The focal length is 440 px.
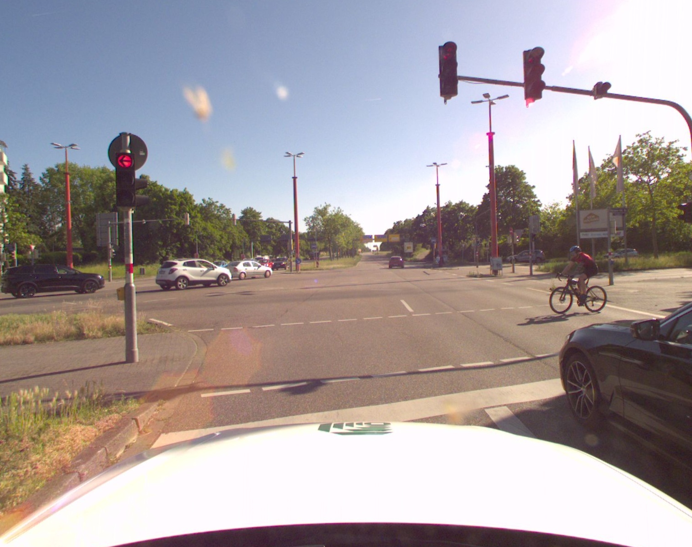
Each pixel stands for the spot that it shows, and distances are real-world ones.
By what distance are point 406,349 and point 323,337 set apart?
6.53ft

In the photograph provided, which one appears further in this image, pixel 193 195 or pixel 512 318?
pixel 193 195

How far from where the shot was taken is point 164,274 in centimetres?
2274

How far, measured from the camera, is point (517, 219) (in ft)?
213

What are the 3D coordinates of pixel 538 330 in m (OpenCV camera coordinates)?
(3.88, 1.12, 8.98)

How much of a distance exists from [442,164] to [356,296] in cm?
4138

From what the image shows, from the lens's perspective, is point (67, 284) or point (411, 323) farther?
point (67, 284)

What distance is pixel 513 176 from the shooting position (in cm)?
6471

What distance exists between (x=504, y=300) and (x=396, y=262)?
125 feet

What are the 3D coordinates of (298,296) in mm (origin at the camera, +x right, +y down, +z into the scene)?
(-1807, 882, 17206)

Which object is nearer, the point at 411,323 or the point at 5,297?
the point at 411,323

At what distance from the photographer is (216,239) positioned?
7721cm

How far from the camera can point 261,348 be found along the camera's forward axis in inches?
309

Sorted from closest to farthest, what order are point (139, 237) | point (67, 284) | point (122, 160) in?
point (122, 160) → point (67, 284) → point (139, 237)

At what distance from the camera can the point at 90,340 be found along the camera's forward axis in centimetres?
918

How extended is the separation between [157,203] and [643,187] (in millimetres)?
59488

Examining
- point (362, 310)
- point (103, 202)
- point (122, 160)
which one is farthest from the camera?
point (103, 202)

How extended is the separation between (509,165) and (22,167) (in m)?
84.0

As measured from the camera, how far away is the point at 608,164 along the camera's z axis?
37.8 meters

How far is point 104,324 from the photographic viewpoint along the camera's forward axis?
9849 mm

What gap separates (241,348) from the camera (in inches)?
310

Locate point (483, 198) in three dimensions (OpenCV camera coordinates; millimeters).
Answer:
(20978, -11368, 67141)

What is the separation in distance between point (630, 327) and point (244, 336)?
7185mm
